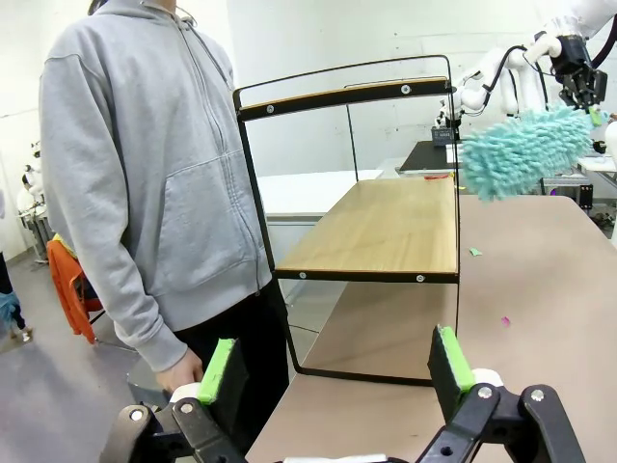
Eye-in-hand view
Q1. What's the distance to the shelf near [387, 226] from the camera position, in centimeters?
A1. 45.6

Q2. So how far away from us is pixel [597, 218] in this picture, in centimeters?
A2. 246.8

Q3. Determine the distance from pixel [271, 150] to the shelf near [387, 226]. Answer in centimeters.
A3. 189.4

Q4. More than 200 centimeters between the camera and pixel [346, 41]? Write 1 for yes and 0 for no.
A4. 1

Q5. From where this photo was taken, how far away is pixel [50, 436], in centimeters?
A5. 118.8

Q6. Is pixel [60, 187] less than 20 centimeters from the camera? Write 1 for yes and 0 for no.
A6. 0

